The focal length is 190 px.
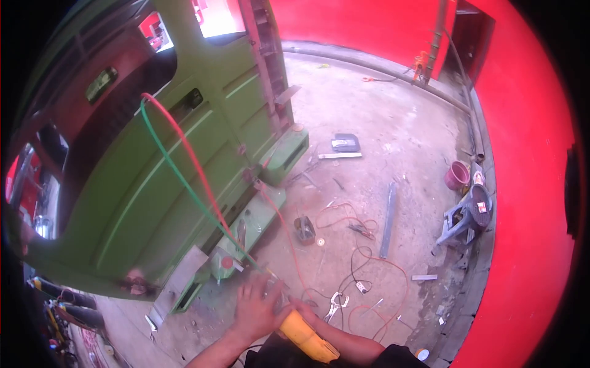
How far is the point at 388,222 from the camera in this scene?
4.744ft

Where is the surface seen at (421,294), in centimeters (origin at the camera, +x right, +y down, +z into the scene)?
(106.8, 85.1, 110.4)

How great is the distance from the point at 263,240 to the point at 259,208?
15.09 inches

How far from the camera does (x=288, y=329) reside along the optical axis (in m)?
0.348

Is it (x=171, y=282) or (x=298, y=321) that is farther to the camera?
(x=171, y=282)

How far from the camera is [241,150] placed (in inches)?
35.82

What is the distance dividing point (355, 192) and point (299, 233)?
0.625m

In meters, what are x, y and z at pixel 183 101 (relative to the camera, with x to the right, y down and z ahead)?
(-0.433, -0.358, 0.591)

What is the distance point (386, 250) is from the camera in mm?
1335

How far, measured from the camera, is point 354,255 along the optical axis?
1.377 metres

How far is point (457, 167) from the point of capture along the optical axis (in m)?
1.302

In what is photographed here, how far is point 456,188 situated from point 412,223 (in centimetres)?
80.9

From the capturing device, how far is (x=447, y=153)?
1694 millimetres

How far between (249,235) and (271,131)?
0.653 meters

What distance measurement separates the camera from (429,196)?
1.491 meters

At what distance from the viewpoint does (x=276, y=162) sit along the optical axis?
1094mm

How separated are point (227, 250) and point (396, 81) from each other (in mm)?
3299

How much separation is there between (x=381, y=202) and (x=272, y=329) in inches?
59.54

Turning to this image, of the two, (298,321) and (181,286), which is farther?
(181,286)

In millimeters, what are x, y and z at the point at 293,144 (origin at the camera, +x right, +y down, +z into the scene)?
(5, -298, 1156)
